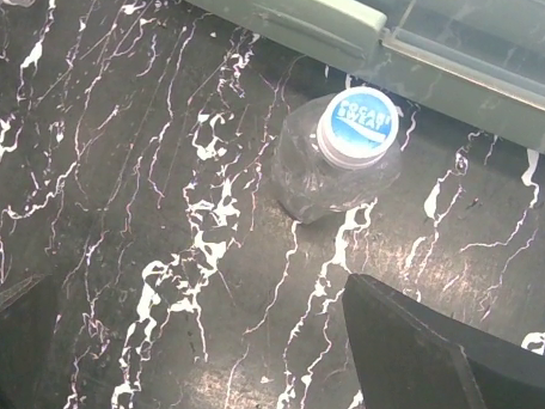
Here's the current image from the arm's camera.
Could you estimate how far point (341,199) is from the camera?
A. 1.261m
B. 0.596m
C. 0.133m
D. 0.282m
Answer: D.
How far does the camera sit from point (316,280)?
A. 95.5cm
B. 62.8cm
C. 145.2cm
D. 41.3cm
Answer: D.
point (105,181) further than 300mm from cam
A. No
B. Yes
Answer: B.
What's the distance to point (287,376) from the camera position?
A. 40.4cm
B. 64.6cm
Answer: A.
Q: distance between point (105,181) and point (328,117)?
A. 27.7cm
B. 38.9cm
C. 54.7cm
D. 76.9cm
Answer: A.
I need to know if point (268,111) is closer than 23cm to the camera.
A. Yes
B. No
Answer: B.
